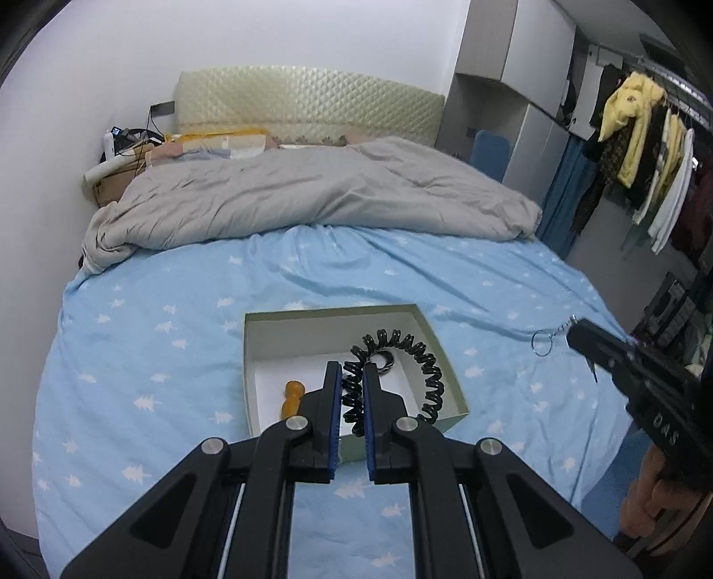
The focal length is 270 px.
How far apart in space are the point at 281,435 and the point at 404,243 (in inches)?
27.38

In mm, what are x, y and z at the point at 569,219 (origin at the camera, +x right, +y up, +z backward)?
(1928, 705, -1776)

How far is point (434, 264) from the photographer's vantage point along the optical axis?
0.676 metres

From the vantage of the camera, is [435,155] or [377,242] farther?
[435,155]

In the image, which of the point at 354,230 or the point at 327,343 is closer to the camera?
the point at 327,343

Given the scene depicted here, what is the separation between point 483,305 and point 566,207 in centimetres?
215.6

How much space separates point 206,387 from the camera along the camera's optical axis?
0.349 meters

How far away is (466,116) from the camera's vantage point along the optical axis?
1.667 m

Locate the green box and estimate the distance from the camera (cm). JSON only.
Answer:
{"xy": [403, 311], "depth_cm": 39.9}

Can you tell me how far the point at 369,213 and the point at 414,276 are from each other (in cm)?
22.6

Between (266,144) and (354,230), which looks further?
(266,144)

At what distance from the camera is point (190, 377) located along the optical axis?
13.97 inches

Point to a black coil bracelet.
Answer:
(428, 361)

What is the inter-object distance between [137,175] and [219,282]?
43.17 inches

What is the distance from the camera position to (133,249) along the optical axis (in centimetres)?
50.9

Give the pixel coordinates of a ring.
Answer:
(542, 344)

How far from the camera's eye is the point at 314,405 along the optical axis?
91 mm

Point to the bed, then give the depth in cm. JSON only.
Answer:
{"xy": [178, 311], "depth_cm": 43.9}

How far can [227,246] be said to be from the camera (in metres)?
0.596

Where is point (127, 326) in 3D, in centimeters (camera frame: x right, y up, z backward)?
(-41.4, -4.9, -38.4)

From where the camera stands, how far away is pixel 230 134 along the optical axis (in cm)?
114.4
